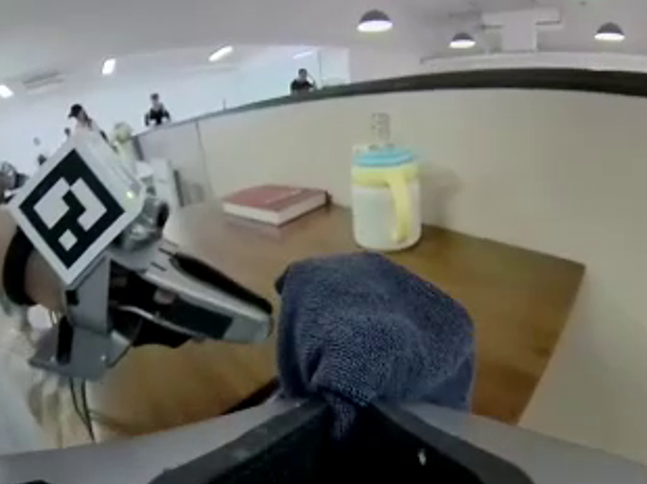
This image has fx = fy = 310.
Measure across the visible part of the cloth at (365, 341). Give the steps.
Real size ≈ 7.5 cm
Endpoints: (278, 351), (471, 331)
Size in pixels = √((471 − 278)² + (351 − 331)²) = 194 px
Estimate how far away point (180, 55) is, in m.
3.995
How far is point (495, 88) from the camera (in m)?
0.430
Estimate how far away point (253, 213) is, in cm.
73.3
